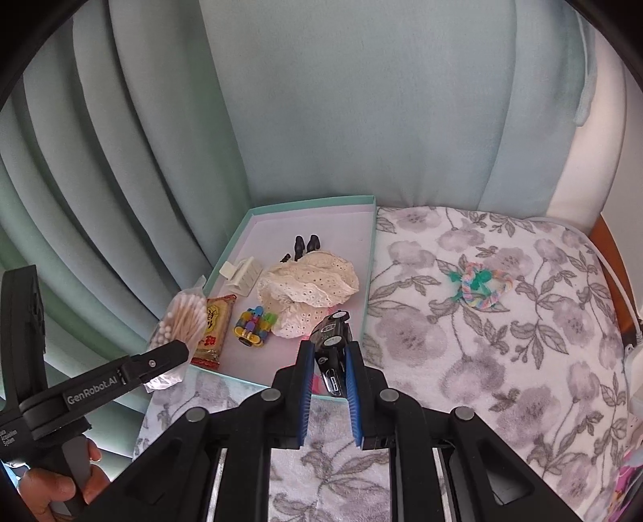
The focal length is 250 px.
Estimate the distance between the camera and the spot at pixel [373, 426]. Roughly 6.8 cm from the viewpoint.
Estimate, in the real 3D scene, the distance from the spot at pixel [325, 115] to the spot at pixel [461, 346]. 32.2 cm
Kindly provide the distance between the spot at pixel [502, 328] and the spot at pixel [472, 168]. Straight line: 21.6 cm.
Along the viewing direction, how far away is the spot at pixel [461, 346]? Depth: 22.3 cm.
